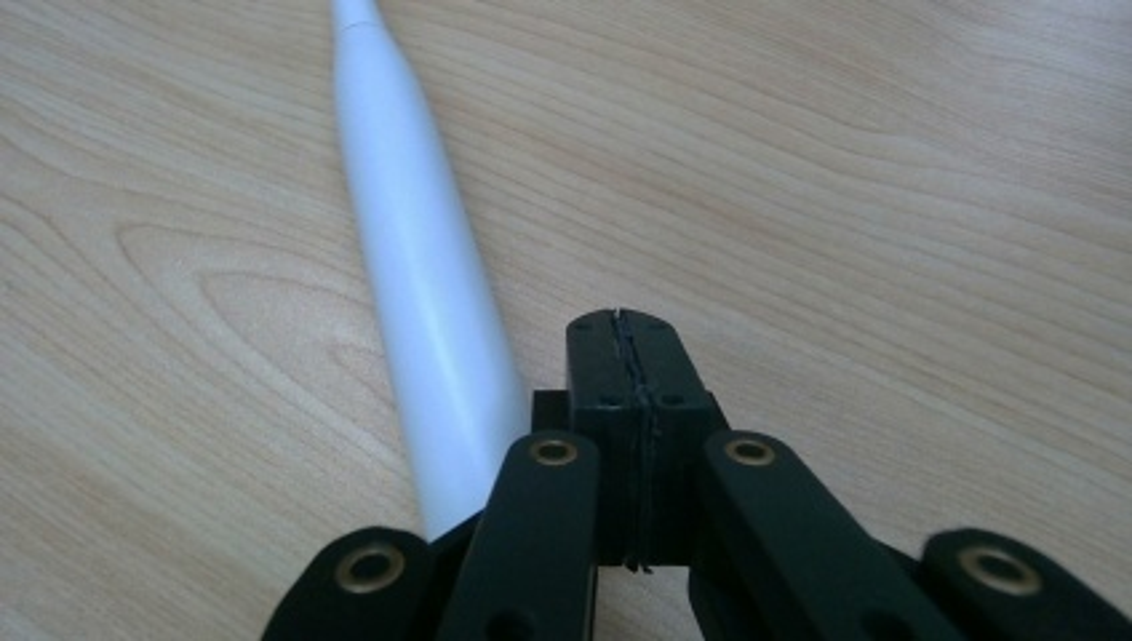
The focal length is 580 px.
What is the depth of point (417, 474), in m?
0.115
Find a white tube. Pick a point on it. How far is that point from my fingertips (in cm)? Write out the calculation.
Where the fingertips would meet: pixel (610, 354), depth ≈ 11.2 cm
White tube: pixel (455, 375), depth ≈ 11.6 cm
Ahead = object depth - fingertip depth = 11.6 - 11.2 = 0.4 cm
Right of the fingertips ≈ -3.1 cm
Down from the fingertips ≈ 0.4 cm
Total distance = sqrt(ahead^2 + right^2 + down^2) = sqrt(0.4^2 + (-3.1)^2 + 0.4^2) = 3.2 cm
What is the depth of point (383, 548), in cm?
5.8
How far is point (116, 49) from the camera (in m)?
0.174
